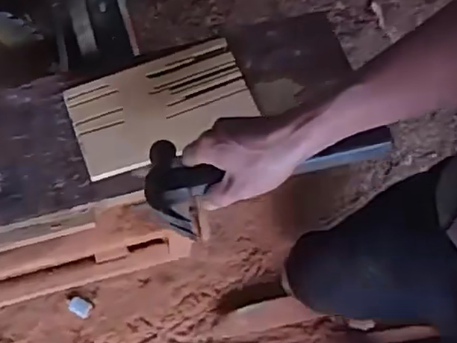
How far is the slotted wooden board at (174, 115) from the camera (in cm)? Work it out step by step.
Edges: (77, 140), (245, 79)
Actual size ≈ 22.2 cm
Size in the image = √((245 - 77)² + (140 - 79)²) = 179 px
Focal length ≈ 580 px
Distance = focal length × actual size / size in the image = 580 × 22.2 / 179 = 71.9 cm
